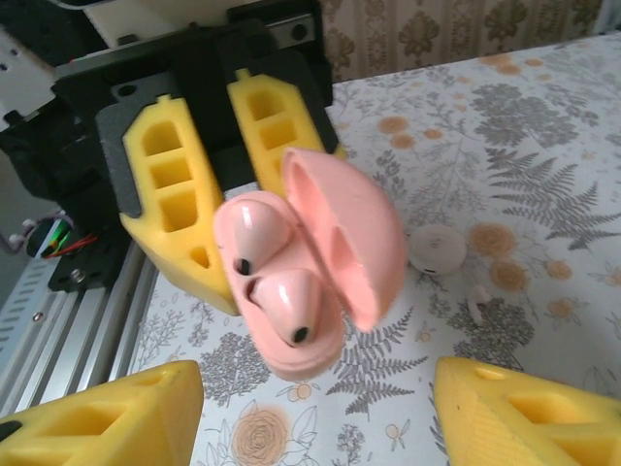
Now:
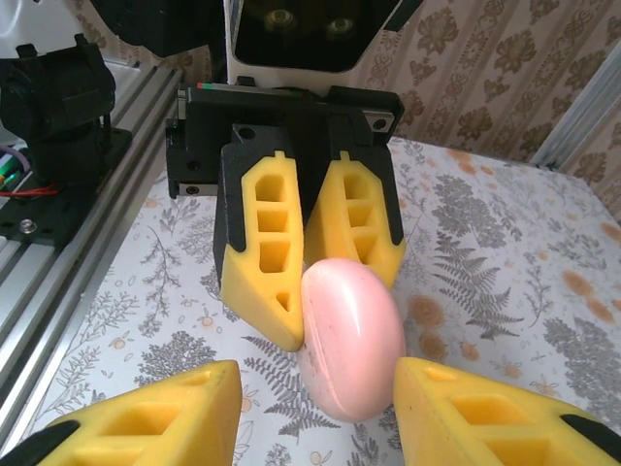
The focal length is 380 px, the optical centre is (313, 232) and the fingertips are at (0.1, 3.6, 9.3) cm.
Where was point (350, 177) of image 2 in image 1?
[256, 94]
